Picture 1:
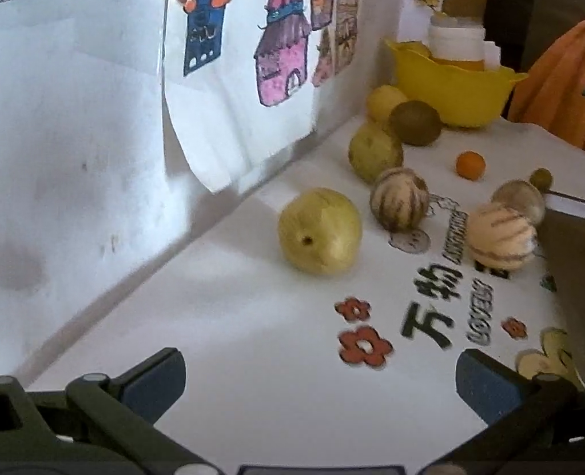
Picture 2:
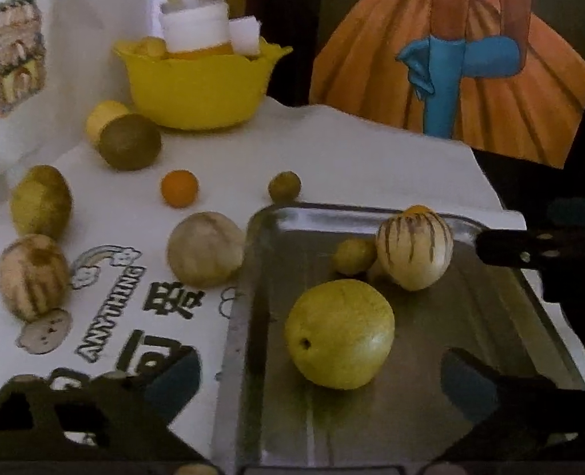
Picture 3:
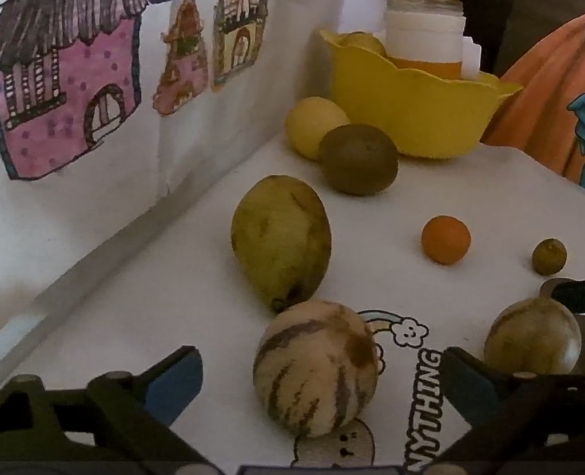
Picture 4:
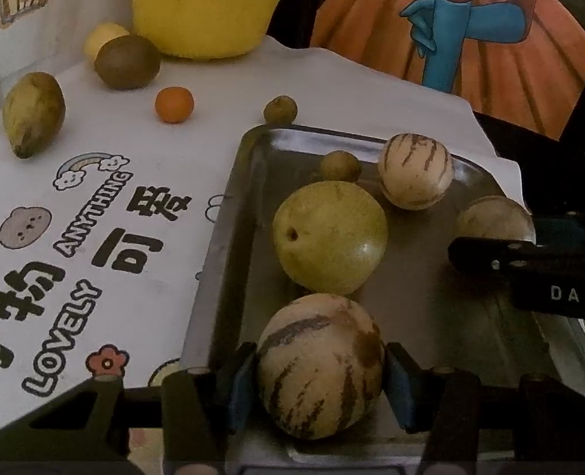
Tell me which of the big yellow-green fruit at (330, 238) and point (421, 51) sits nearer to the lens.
big yellow-green fruit at (330, 238)

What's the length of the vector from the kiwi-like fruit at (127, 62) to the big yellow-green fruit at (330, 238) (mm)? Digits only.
296

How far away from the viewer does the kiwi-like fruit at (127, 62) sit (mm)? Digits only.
353

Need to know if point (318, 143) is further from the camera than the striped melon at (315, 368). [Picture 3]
Yep

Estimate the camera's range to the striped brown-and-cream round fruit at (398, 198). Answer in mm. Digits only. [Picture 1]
311

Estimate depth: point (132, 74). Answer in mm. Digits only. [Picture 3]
163

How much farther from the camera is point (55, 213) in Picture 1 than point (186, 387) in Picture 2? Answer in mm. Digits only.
58

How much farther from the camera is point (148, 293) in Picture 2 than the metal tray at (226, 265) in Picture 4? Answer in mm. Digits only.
61

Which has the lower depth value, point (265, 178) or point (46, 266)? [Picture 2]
point (46, 266)

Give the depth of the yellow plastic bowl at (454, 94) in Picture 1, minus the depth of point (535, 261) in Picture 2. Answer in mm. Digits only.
351

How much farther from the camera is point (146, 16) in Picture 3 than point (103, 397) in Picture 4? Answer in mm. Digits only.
71

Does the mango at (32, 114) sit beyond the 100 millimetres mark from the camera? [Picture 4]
Yep

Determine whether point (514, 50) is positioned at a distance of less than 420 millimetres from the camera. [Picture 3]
Nope

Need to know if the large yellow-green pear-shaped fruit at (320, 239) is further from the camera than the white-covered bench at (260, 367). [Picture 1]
Yep

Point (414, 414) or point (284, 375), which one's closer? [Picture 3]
point (284, 375)

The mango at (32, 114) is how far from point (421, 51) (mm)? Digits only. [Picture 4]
724

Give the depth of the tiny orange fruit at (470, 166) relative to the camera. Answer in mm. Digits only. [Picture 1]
420

